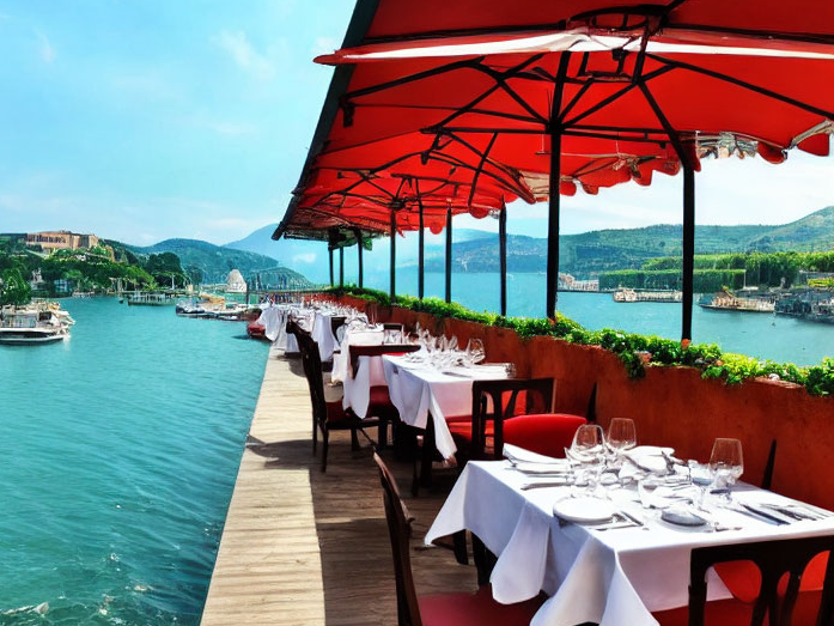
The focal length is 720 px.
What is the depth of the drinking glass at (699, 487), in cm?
258.5
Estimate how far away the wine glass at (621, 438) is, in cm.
279.3
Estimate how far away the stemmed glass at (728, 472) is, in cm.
252.3
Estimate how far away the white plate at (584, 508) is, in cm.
229.7
